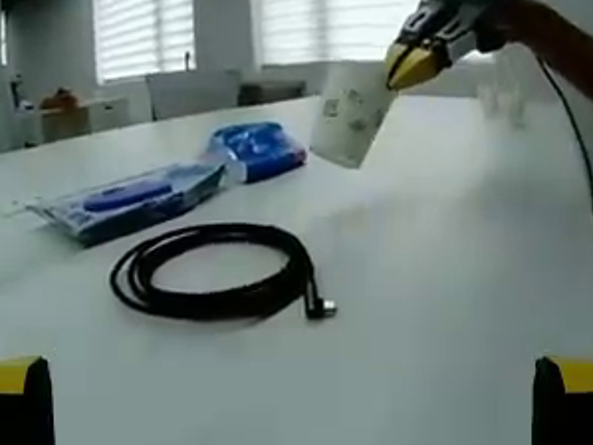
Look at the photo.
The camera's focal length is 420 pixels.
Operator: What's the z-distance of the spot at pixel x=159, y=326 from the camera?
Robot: approximately 23.1 cm
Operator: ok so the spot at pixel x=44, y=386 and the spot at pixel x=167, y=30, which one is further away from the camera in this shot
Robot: the spot at pixel x=167, y=30
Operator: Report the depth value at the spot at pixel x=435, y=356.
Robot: approximately 19.5 cm
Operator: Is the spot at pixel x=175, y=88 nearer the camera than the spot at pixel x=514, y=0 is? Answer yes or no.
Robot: no
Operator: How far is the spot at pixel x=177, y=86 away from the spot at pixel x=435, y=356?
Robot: approximately 180.5 cm
